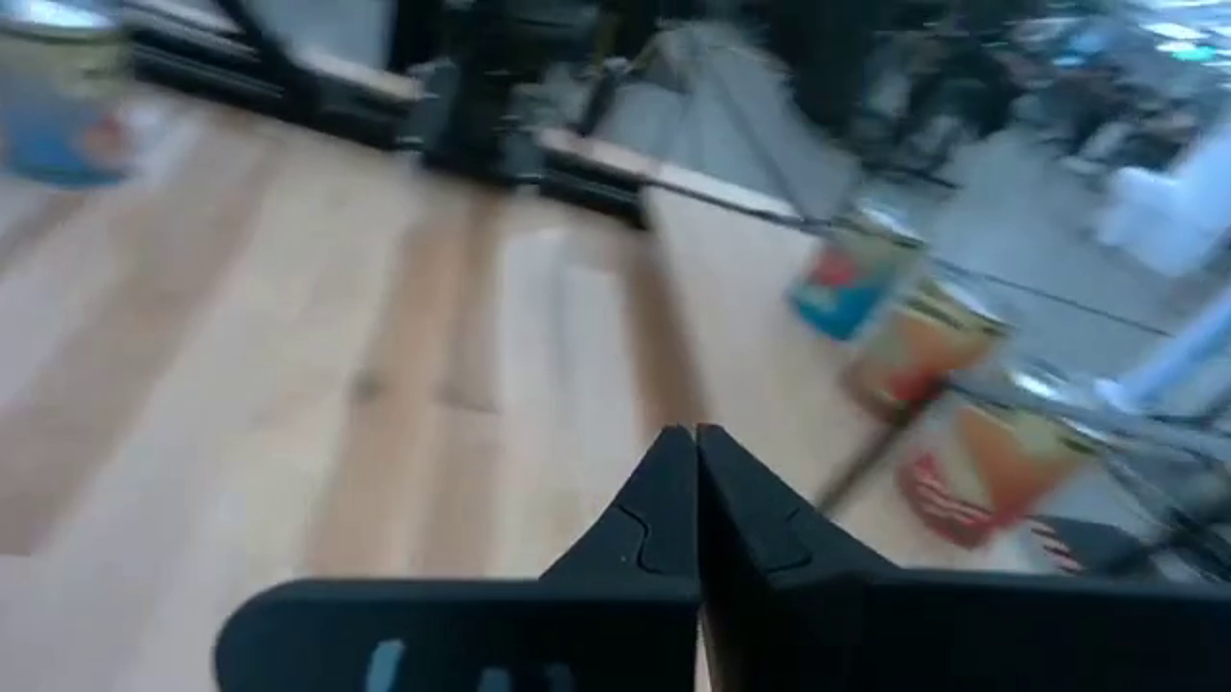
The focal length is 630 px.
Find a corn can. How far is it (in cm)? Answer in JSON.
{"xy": [866, 258], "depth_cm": 45.7}
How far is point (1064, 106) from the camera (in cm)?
422.9
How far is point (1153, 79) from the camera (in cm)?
400.7
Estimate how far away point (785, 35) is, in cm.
33.1
